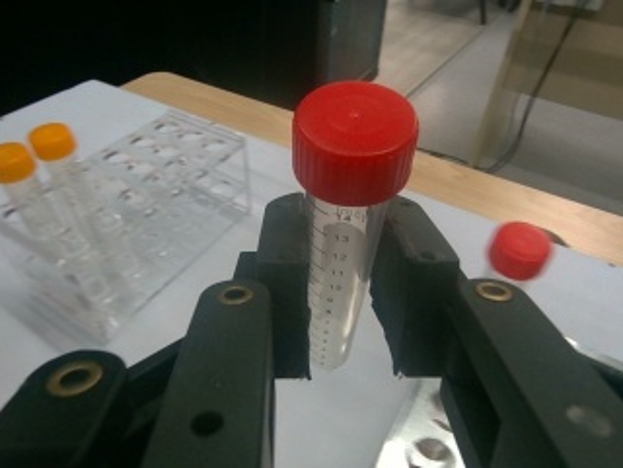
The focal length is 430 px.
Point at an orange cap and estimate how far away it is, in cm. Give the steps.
Location: (49, 137)
Edges: (36, 149), (71, 132)
Size in pixels = √((71 − 36)² + (149 − 132)²) = 39 px
Physical size ≈ 1.9 cm
Distance = focal length × physical size / size in pixels = 430 × 1.9 / 39 = 20.9 cm
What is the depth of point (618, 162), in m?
1.725
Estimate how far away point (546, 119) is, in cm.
197.3
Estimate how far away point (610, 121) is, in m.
1.978
